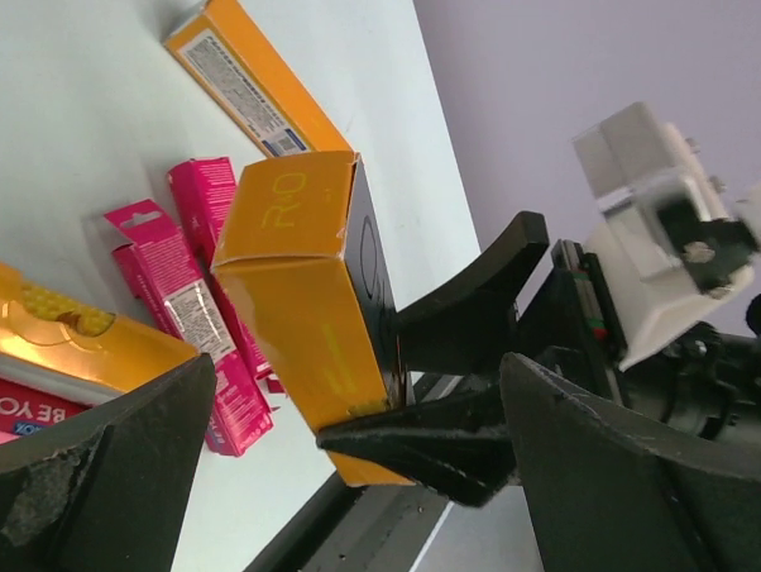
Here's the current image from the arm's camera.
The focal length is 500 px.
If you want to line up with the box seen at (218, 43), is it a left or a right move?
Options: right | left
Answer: left
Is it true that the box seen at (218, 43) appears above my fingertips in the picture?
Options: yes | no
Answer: yes
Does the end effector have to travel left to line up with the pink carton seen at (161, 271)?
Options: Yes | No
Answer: Yes
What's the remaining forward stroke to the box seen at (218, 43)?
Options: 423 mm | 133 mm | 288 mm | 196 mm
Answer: 288 mm
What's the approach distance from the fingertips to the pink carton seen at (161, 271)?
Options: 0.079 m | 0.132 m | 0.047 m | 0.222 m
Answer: 0.132 m
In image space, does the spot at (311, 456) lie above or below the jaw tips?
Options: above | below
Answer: below
